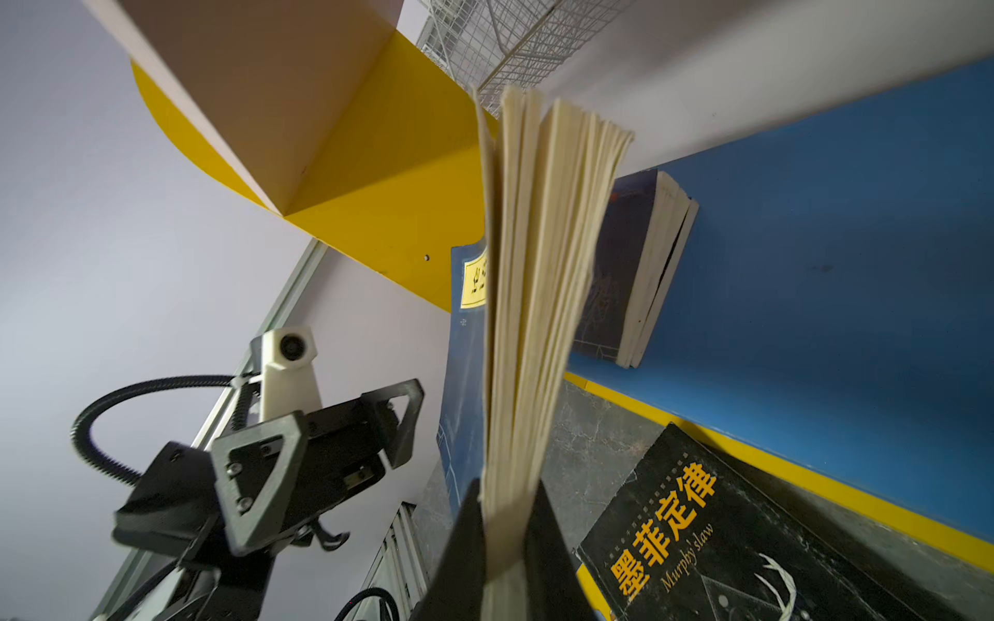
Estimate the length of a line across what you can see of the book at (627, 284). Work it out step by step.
Actual size ≈ 12.9 cm
Edges: (603, 358), (664, 172)
Size in pixels = sqrt((664 - 603)^2 + (358 - 172)^2) = 196 px
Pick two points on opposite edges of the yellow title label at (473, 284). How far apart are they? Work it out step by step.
Actual size ≈ 2.9 cm
Edges: (473, 307), (474, 259)
Size in pixels = sqrt((474 - 473)^2 + (307 - 259)^2) = 48 px
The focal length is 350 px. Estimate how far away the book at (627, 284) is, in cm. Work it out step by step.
Depth = focal length * actual size / size in pixels = 350 * 12.9 / 196 = 23.0 cm
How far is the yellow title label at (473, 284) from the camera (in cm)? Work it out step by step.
Depth = focal length * actual size / size in pixels = 350 * 2.9 / 48 = 21.1 cm
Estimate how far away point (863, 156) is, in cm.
19.0
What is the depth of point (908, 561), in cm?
20.6
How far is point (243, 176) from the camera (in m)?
0.185
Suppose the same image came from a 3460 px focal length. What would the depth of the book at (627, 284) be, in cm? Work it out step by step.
Depth = focal length * actual size / size in pixels = 3460 * 12.9 / 196 = 227.7 cm
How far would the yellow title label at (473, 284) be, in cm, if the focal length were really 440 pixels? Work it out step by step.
Depth = focal length * actual size / size in pixels = 440 * 2.9 / 48 = 26.6 cm
